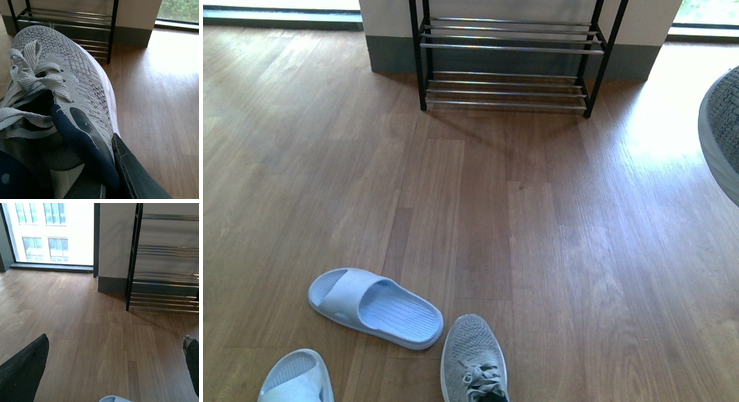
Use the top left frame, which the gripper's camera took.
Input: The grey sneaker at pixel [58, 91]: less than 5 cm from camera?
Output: No
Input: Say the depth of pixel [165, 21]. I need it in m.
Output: Approximately 1.391 m
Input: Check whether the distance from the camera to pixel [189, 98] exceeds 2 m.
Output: No
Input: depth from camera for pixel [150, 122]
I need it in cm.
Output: Approximately 70.3 cm
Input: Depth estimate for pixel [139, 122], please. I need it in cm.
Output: Approximately 69.7 cm
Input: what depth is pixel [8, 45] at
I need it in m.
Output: Approximately 1.018 m
